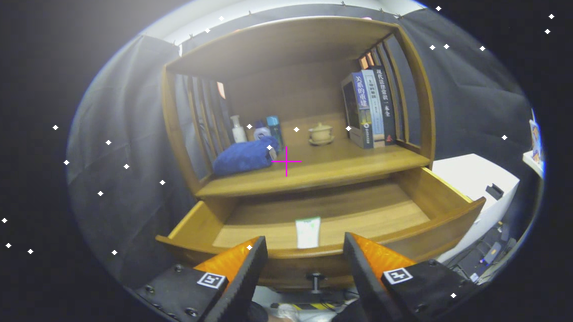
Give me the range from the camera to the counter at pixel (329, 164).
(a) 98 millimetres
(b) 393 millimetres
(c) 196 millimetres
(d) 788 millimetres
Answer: b
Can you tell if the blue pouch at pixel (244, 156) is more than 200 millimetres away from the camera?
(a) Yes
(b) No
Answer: a
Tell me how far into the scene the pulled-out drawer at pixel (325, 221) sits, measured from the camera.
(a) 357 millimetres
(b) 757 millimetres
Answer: a
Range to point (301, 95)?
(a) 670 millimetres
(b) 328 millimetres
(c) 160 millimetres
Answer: a
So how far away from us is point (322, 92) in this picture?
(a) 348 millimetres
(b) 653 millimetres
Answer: b
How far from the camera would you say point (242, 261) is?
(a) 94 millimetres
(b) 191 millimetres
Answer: a
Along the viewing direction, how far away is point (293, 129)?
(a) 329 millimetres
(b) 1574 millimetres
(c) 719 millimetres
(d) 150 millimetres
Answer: c
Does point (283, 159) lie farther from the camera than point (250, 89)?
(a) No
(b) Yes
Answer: a
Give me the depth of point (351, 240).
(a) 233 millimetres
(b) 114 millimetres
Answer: b
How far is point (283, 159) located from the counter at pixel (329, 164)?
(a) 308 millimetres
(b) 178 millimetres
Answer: b
